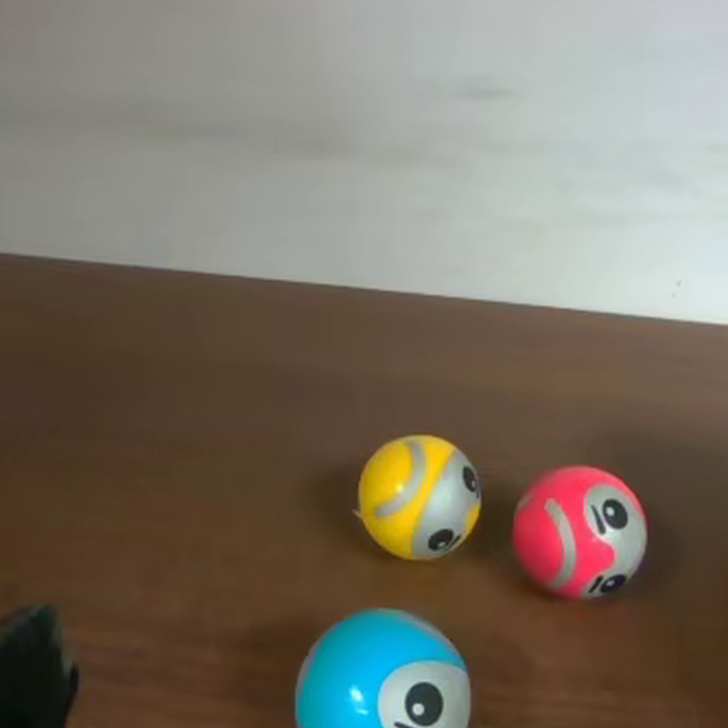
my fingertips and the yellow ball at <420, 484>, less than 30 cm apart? yes
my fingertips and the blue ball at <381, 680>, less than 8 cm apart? no
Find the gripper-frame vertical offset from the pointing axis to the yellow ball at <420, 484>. down: 10.9 cm
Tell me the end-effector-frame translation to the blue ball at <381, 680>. left: 1.0 cm, then down: 10.7 cm, then forward: 8.7 cm
